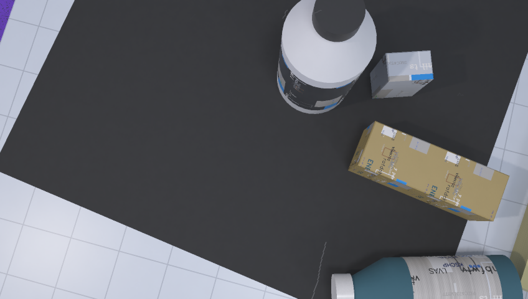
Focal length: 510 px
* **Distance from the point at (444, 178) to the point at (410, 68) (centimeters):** 9
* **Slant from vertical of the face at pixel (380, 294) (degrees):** 62
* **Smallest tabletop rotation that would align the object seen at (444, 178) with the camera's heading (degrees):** 71
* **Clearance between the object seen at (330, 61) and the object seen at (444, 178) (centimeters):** 3
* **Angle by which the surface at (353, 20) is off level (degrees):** 0
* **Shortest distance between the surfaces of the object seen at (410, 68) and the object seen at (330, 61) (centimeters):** 2
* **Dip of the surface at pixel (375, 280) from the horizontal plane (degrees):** 43
